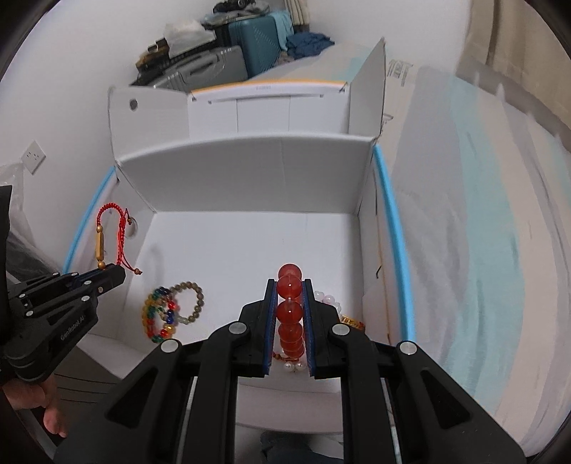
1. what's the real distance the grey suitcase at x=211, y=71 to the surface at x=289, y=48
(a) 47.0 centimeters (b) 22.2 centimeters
a
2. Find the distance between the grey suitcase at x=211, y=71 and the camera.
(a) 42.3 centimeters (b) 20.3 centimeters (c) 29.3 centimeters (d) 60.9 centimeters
d
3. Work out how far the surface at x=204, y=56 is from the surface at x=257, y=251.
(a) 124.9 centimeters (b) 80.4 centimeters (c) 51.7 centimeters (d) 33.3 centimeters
b
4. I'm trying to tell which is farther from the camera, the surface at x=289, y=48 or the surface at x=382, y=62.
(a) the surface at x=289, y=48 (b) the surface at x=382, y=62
a
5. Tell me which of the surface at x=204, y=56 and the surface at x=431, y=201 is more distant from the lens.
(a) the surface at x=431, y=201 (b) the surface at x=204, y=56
b
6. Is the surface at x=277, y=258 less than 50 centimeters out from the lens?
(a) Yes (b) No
a
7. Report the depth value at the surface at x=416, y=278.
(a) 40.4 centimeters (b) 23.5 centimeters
b
